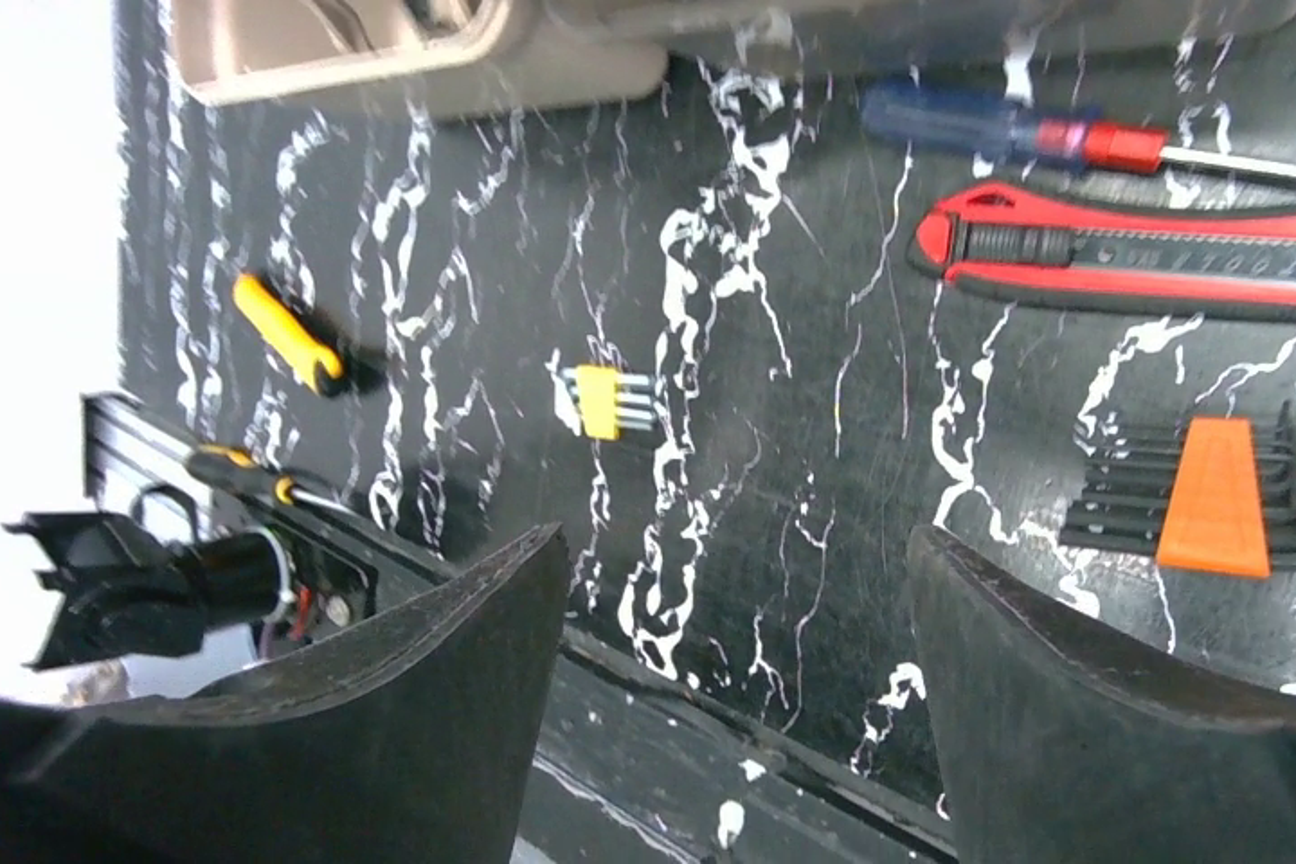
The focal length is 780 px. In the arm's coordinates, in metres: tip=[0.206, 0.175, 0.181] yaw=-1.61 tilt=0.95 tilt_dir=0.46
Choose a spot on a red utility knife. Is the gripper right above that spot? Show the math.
Red utility knife: at (1037, 251)
Going straight down, the gripper lands at: (965, 456)
Gap right in the image: about 0.028 m
Gap up in the image: about 0.070 m
Image right, in the arm's axes = (cos(yaw), sin(yaw)) = (cos(-1.61), sin(-1.61)) = (-0.039, -0.999)
Image up, in the arm's axes = (-sin(yaw), cos(yaw)) = (0.999, -0.039)
Move = gap right * image right + gap up * image up = 0.028 * (-0.039, -0.999) + 0.070 * (0.999, -0.039) = (0.069, -0.031) m
Goal = tip + move = (0.206, 0.175) + (0.069, -0.031) = (0.275, 0.144) m
Distance to move = sqrt(0.069^2 + (-0.031)^2) = 0.076 m
Lined up (within 0.02 m)? 0.076 >= 0.02, so no
